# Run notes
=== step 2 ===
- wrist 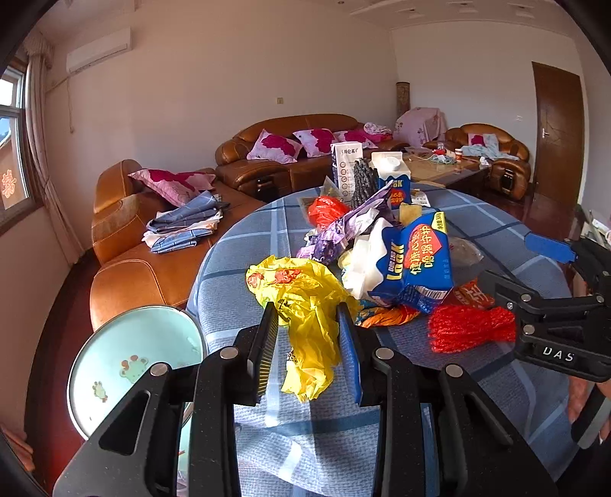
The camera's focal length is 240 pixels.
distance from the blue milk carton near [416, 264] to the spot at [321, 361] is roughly 10.5 centimeters
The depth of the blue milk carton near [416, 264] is 16.2 centimeters.
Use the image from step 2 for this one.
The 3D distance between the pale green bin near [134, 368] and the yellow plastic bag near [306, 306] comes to 35.7 centimeters.
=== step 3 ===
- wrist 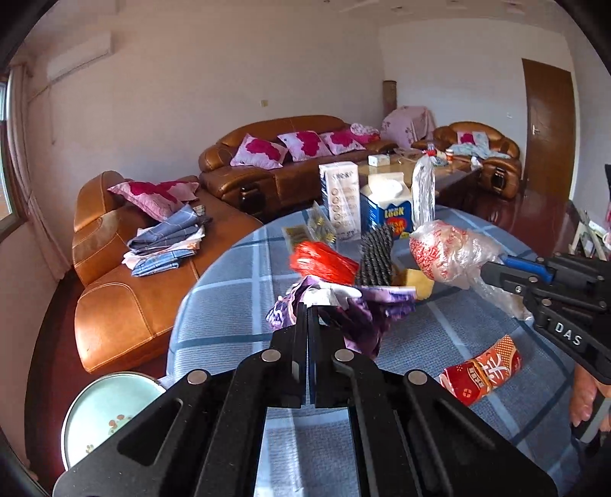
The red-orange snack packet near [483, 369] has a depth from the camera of 15.1 centimeters.
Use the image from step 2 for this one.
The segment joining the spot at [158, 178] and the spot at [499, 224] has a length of 164.7 centimeters.
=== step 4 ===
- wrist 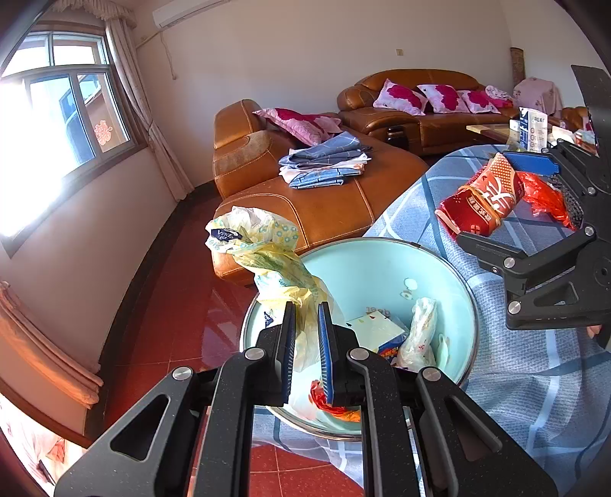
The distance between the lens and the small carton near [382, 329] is 29.0 centimeters.
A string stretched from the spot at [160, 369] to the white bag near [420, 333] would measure 112.0 centimeters.
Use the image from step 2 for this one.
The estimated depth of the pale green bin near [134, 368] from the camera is 26.9 centimeters.
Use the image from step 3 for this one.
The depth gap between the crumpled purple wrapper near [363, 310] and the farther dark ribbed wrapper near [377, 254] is 12.9 centimeters.
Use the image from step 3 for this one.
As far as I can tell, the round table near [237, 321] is 26.4 centimeters from the camera.
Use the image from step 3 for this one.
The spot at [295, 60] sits 240.7 centimeters from the camera.
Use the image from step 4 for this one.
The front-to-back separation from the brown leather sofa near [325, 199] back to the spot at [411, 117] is 70.5 centimeters.
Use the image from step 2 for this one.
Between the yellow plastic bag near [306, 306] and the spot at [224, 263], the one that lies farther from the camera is the spot at [224, 263].
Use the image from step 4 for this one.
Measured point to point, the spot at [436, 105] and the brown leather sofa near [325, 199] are 194.5 centimeters apart.
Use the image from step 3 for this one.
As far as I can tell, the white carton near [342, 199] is 36.4 centimeters from the camera.
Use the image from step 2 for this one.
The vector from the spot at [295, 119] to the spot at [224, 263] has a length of 271.1 centimeters.
